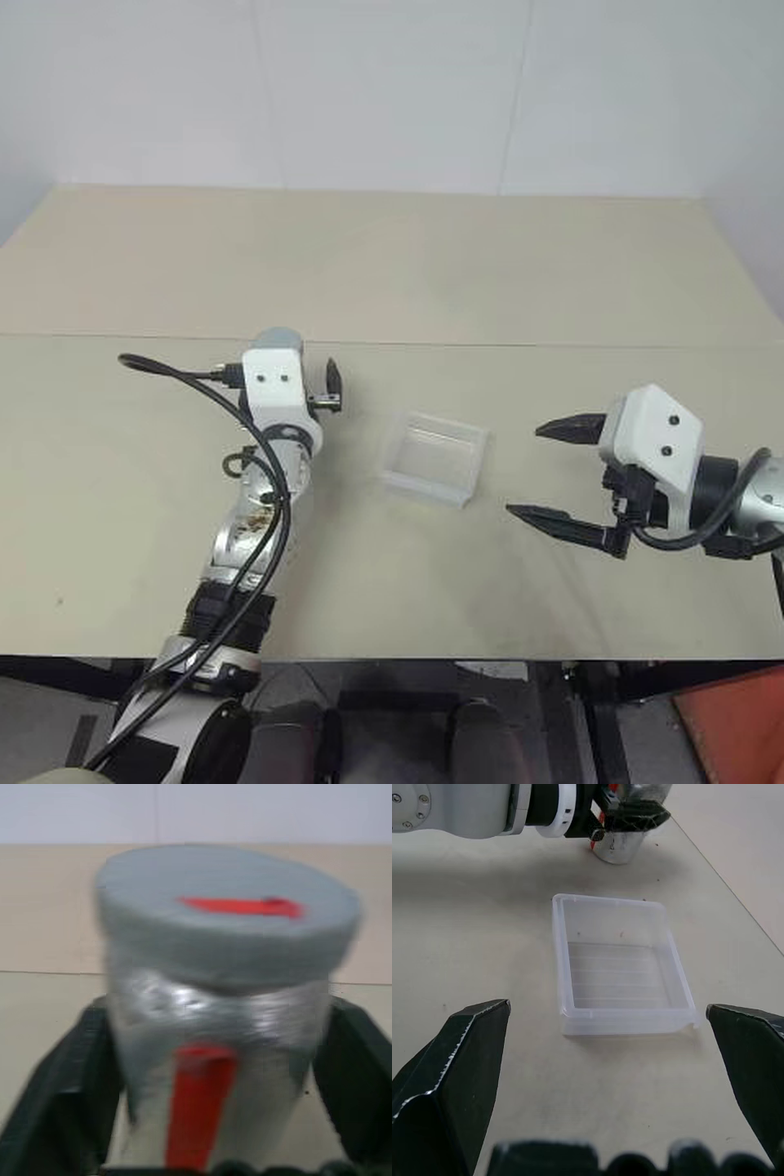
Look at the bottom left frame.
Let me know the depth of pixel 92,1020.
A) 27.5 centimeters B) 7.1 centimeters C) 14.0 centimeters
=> B) 7.1 centimeters
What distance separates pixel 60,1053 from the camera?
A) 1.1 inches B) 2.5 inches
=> B) 2.5 inches
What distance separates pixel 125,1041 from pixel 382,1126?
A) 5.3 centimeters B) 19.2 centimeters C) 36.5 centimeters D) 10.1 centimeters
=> A) 5.3 centimeters
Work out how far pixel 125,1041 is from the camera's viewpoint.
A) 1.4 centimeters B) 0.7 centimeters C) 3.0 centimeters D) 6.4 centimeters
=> D) 6.4 centimeters
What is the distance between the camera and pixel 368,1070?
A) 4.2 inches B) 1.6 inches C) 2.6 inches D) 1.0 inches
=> C) 2.6 inches
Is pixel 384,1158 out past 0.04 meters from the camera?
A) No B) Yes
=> B) Yes
